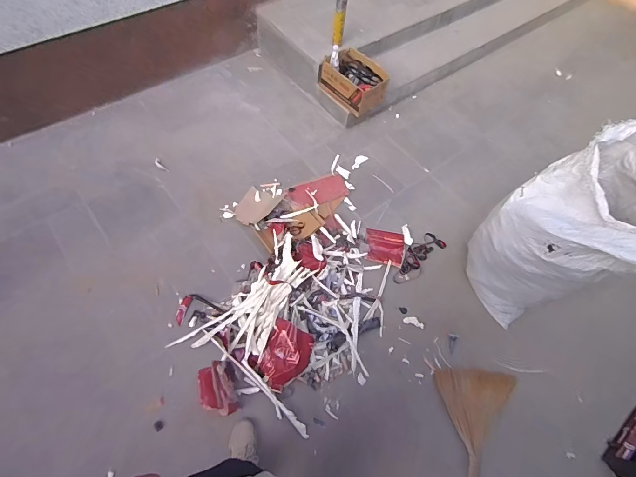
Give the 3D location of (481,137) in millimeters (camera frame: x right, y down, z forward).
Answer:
(1098, -673, 2239)

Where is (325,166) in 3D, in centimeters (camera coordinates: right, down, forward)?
(4.8, -43.9, 204.8)

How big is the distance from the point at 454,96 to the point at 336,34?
3.117 feet

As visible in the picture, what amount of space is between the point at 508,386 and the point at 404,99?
73.65 inches

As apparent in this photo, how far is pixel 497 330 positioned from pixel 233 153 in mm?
1792

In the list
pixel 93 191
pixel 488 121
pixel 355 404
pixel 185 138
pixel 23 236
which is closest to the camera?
pixel 355 404

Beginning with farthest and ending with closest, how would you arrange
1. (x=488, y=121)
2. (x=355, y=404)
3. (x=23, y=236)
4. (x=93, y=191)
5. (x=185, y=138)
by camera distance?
1. (x=488, y=121)
2. (x=185, y=138)
3. (x=93, y=191)
4. (x=23, y=236)
5. (x=355, y=404)

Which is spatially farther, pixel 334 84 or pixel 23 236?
pixel 334 84

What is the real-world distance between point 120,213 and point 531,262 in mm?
2008

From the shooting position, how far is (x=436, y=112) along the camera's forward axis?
234.0cm

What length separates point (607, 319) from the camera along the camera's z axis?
1.69 meters

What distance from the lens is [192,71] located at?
2.33 m

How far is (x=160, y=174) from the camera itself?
6.333ft

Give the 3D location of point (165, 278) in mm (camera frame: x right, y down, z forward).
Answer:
(-755, 200, 1639)

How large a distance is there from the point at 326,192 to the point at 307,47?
3.567 ft

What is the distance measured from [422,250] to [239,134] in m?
1.35

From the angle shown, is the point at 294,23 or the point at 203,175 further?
the point at 294,23

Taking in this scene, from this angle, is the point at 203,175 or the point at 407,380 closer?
the point at 407,380

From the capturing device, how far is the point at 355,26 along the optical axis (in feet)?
7.76

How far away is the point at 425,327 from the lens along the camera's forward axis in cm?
163.1

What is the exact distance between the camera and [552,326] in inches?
62.98

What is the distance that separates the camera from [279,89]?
95.75 inches

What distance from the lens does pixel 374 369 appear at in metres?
1.51
